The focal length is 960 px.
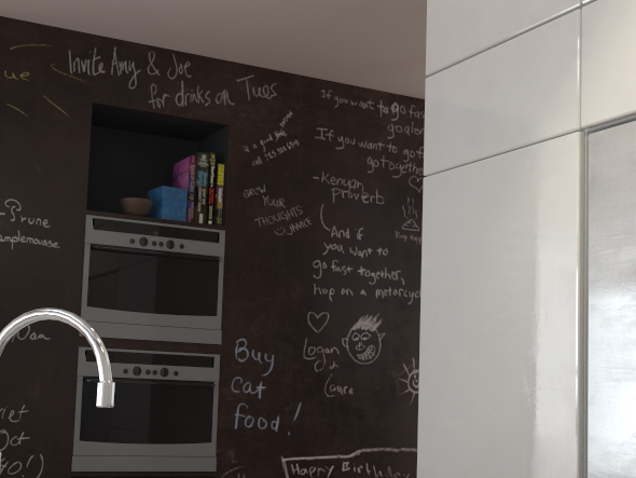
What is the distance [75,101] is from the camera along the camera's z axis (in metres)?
3.63

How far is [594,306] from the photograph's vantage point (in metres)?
2.31

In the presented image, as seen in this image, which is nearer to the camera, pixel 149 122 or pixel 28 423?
pixel 28 423

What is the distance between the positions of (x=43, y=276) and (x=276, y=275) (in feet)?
3.21

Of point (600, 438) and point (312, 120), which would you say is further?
point (312, 120)

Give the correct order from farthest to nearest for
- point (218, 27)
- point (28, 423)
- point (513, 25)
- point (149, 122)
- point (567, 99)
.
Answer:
1. point (149, 122)
2. point (218, 27)
3. point (28, 423)
4. point (513, 25)
5. point (567, 99)

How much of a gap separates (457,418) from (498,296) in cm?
37

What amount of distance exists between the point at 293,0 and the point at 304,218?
1020 mm

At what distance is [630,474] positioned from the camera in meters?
2.16

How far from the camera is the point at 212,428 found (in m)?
3.74

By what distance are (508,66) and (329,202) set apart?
5.18 feet

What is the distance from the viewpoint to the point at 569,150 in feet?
7.97

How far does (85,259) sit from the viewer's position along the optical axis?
3.56m

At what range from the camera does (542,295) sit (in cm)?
245

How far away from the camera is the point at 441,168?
2.88m

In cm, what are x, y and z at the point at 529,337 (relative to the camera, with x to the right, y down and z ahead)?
(53, 25, 247)

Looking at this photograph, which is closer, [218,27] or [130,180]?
[218,27]

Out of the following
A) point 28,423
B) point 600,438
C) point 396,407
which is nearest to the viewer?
point 600,438

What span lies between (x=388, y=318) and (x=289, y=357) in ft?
1.72

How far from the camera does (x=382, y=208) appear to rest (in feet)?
14.0

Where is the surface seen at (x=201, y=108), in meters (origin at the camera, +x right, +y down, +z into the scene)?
(-0.48, -0.53, 3.89)

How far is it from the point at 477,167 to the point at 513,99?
8.4 inches

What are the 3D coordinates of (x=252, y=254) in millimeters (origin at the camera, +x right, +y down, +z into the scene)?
(-269, 62, 3929)
